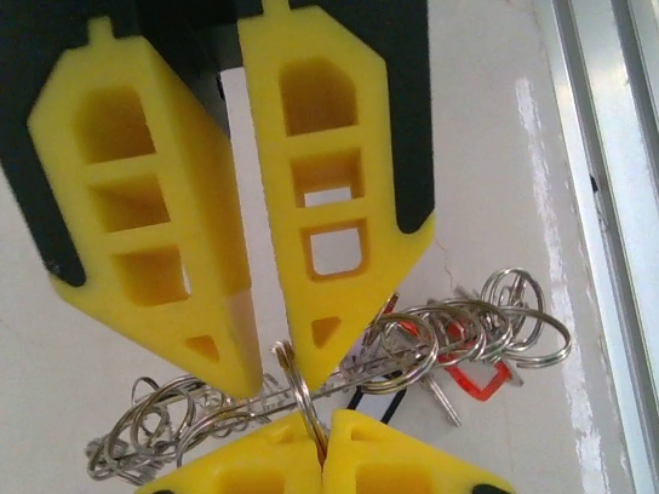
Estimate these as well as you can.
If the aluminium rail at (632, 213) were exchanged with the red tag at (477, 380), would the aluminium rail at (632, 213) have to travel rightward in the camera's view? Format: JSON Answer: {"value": "no"}
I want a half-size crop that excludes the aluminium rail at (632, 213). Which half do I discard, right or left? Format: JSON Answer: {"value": "right"}
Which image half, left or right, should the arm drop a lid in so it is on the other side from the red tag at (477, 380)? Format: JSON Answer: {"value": "left"}
